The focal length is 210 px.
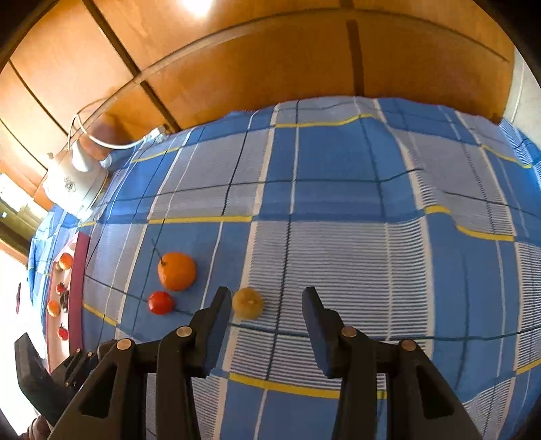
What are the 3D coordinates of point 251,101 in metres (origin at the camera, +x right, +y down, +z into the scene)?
(-0.028, -0.252, 0.329)

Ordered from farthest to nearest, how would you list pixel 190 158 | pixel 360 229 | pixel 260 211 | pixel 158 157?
pixel 158 157
pixel 190 158
pixel 260 211
pixel 360 229

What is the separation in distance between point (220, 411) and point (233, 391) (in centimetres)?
2.7

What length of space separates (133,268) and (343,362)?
277 mm

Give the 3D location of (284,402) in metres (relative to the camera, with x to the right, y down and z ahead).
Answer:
(0.014, 0.133, 0.127)

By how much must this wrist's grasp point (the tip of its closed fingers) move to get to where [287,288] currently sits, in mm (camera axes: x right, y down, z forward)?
(18, 9, 50)

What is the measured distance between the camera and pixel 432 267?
13.1cm

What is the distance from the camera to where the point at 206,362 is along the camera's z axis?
6.4 cm

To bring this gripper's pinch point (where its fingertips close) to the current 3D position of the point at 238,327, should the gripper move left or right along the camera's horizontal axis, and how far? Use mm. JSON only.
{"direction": "left", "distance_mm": 26}

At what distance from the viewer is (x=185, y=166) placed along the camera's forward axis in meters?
0.303

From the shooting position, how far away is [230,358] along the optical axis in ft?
0.522

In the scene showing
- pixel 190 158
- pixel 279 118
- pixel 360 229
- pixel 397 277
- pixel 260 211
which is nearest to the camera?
pixel 397 277

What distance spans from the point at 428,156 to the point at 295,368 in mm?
279

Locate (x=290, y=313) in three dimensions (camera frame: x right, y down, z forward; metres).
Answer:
(0.021, 0.066, 0.167)

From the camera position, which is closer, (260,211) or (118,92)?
(260,211)

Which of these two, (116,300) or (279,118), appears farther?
(279,118)

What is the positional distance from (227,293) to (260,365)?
0.088 metres

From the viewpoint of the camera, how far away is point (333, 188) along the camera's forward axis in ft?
0.681

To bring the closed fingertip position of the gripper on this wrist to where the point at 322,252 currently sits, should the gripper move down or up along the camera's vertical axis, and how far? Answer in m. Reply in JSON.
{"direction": "up", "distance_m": 0.022}

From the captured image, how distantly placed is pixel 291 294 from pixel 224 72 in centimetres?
36.3

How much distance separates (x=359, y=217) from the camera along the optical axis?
0.186 m

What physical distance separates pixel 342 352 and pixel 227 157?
0.276m

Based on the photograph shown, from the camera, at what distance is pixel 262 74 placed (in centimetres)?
27.5

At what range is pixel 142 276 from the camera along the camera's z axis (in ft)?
0.761

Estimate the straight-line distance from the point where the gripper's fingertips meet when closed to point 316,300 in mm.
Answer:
36

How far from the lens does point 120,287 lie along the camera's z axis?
0.771 ft

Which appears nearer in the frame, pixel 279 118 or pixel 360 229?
pixel 360 229
